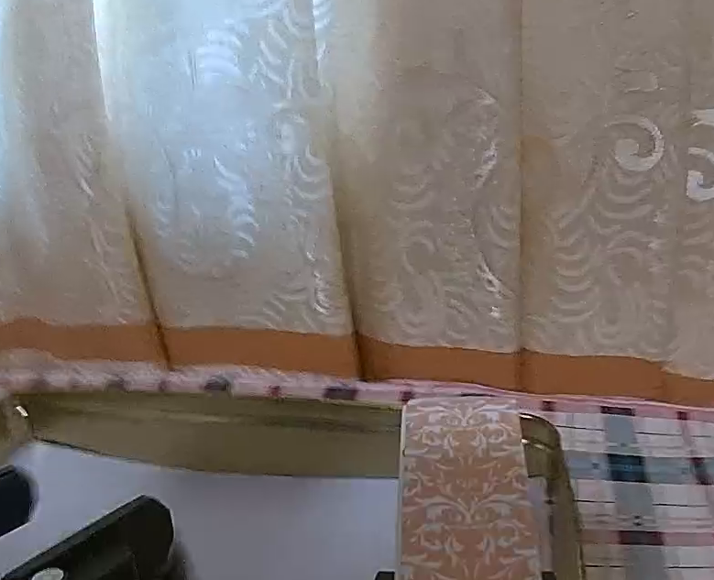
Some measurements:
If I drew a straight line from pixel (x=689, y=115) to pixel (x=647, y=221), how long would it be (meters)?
approx. 0.064m

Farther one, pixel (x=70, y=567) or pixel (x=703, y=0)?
pixel (x=703, y=0)

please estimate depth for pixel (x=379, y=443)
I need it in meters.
approx. 0.233m

